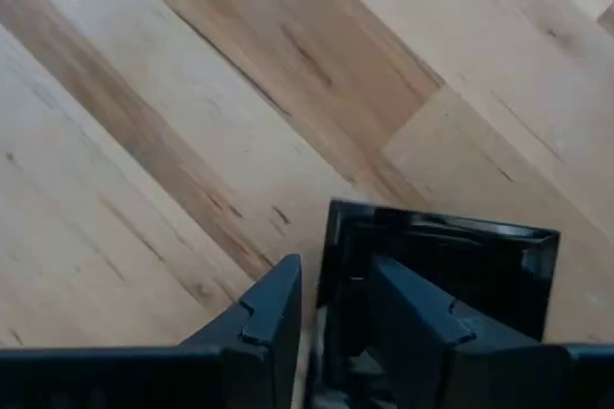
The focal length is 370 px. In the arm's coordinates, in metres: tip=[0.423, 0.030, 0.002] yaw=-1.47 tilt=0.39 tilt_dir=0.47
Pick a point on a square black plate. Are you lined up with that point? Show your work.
Square black plate: at (467, 278)
Where the gripper would land: (339, 267)
Gap right in the image ~ 0.037 m
Gap up in the image ~ -0.003 m
Image right, in the arm's axes = (cos(yaw), sin(yaw)) = (cos(-1.47), sin(-1.47)) = (0.101, -0.995)
Image up, in the arm's axes = (-sin(yaw), cos(yaw)) = (0.995, 0.101)
Move = gap right * image right + gap up * image up = 0.037 * (0.101, -0.995) + (-0.003) * (0.995, 0.101) = (0.001, -0.037) m
New position = tip + move = (0.423, 0.030) + (0.001, -0.037) = (0.424, -0.007) m
Length of the move = sqrt(0.001**2 + (-0.037)**2) = 0.037 m
Lined up (within 0.02 m)? 0.037 >= 0.02, so no
